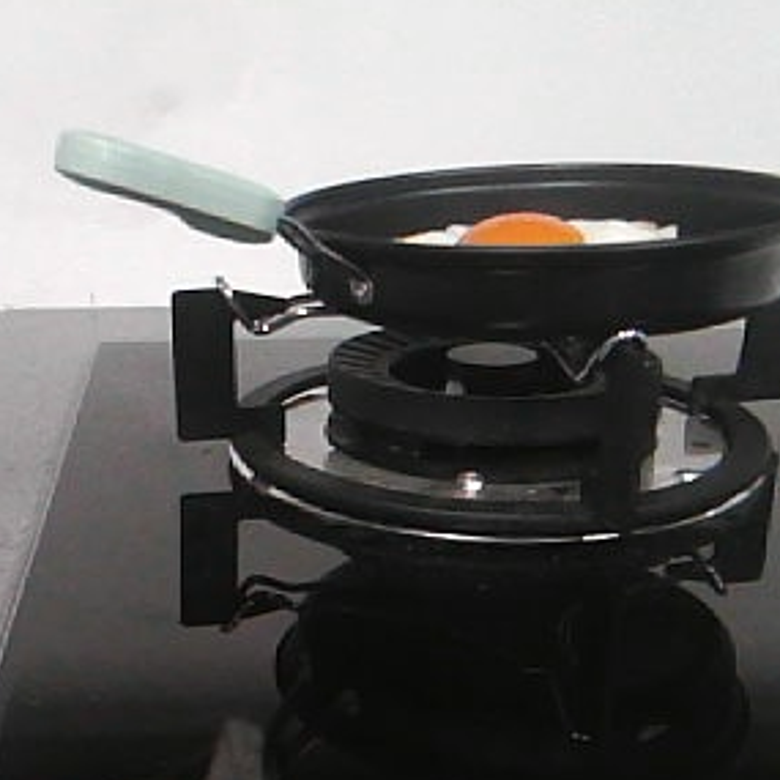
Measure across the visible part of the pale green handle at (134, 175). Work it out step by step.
Physical size ≈ 6.1 cm
Endpoints: (56, 149), (277, 223)
Size in the image = √((277 − 56)² + (223 − 149)²) = 233 px
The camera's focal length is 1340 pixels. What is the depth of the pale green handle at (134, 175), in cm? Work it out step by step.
Distance from the camera = focal length × physical size / size in the image = 1340 × 6.1 / 233 = 35.1 cm
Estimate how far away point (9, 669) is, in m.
0.333
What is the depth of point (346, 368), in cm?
44.5
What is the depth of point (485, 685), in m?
0.316
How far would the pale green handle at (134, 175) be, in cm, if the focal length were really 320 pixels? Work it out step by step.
Distance from the camera = focal length × physical size / size in the image = 320 × 6.1 / 233 = 8.4 cm
